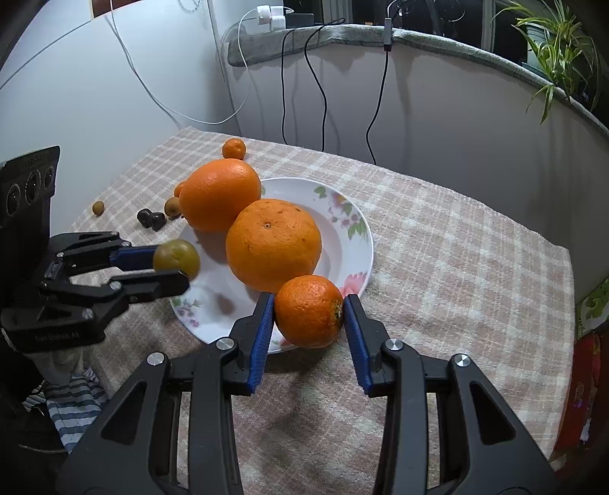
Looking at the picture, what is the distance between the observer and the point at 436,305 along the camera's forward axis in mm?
171

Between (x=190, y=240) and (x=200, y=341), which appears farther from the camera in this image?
(x=190, y=240)

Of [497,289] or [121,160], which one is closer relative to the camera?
[497,289]

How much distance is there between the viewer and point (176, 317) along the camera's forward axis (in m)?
0.182

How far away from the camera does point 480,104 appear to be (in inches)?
10.40

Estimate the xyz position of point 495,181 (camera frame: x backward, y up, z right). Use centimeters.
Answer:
(-34.0, 11.7, 37.4)

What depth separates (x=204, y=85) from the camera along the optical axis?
48.3cm

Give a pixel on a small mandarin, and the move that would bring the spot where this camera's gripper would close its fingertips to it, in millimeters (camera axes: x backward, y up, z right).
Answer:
(308,310), offset (23, 3, 0)

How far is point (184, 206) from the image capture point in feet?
0.586

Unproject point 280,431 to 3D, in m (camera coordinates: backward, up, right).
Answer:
(-0.121, -0.132, -0.018)

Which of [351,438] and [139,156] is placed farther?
[139,156]

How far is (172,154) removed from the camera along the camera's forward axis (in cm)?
40.3

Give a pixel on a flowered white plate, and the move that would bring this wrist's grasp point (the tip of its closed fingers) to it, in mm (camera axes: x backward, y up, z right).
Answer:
(342, 213), offset (-80, 61, 32)

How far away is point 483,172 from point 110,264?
22.16 inches

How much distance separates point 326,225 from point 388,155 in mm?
338

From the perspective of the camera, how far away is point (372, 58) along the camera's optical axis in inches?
12.54

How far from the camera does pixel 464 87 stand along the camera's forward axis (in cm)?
26.2

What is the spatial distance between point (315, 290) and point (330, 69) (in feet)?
1.504

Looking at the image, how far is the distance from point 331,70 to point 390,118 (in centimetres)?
15.5

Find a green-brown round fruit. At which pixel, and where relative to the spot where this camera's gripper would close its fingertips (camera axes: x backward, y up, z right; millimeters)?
(176, 259), offset (-3, 24, -84)
